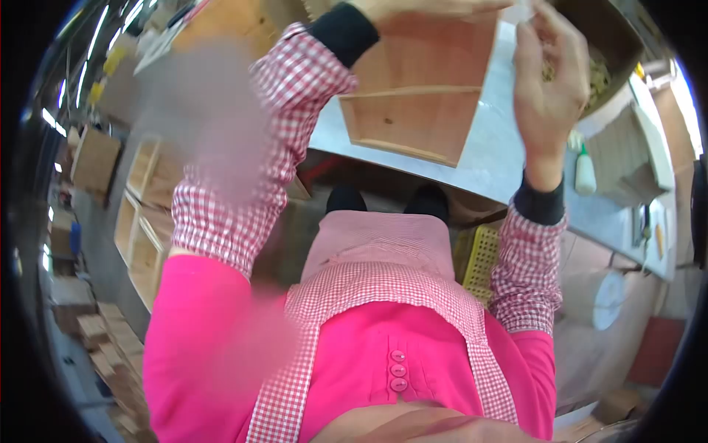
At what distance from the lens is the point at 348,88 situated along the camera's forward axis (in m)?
0.169

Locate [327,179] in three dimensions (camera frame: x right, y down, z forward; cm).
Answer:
(-20.1, -18.2, 128.0)

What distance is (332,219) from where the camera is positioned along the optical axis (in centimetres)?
65.3

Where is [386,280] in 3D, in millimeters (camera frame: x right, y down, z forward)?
(23, 68, 216)

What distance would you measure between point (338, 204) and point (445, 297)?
61.5 cm

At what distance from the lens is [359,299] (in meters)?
0.189

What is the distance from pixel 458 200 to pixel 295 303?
68.3 centimetres

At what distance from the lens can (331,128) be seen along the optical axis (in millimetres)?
539

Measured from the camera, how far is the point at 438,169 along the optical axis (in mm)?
460

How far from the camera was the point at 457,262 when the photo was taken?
904 mm

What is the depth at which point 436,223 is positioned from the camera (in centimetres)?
61.5

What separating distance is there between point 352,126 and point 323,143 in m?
0.124

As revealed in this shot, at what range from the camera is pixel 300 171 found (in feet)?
3.538

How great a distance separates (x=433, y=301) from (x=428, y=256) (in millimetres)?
362

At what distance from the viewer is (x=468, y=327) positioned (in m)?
0.199

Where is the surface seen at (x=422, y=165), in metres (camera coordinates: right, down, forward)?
(0.128, -0.098, 0.468)

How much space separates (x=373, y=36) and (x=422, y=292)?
0.772 ft
